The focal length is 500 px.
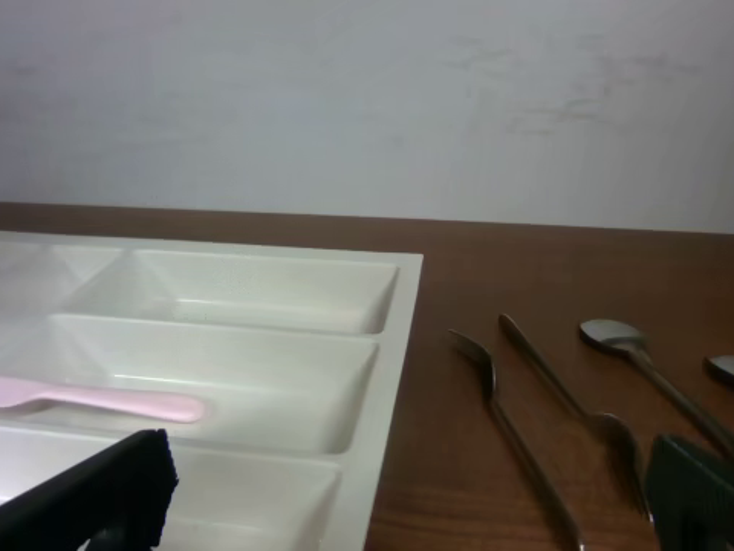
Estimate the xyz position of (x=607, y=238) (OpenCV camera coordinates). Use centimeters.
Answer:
(28.3, -4.4, 56.1)

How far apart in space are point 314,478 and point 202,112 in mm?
490

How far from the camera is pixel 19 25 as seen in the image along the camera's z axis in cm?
59.2

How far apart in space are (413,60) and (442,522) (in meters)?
0.45

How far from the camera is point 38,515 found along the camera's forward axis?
0.218ft

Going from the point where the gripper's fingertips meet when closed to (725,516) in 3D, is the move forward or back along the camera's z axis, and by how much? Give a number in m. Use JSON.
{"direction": "back", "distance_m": 0.027}

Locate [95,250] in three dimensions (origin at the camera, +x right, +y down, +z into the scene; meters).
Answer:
(-0.244, -0.023, 0.465)

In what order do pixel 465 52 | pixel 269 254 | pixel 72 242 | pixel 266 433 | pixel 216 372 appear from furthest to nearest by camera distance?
pixel 465 52 > pixel 72 242 > pixel 269 254 > pixel 216 372 > pixel 266 433

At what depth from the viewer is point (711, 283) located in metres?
0.47

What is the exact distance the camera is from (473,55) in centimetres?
51.0

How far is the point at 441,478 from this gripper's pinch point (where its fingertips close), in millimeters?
215

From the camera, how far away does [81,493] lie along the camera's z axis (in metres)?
0.07

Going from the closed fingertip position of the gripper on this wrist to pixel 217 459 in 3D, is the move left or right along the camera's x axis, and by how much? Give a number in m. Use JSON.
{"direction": "left", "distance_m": 0.080}

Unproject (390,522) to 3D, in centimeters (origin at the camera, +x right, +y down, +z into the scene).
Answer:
(1.3, 13.3, 26.7)

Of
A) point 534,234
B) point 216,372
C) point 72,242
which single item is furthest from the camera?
point 534,234

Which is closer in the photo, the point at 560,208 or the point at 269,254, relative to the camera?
the point at 269,254

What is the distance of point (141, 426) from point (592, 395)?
309 mm

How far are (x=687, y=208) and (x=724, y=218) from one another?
44mm

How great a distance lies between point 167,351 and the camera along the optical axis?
367 mm

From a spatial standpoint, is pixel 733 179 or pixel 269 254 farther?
pixel 733 179

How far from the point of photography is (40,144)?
66.4 cm

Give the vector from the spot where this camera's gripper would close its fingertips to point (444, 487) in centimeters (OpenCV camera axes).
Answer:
(3.8, 8.8, 18.9)

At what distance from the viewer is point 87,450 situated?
0.26m

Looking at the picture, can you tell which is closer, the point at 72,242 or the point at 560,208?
the point at 72,242

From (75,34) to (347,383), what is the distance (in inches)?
20.84

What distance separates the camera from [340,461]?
0.24m

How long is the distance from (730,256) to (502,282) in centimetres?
26.6
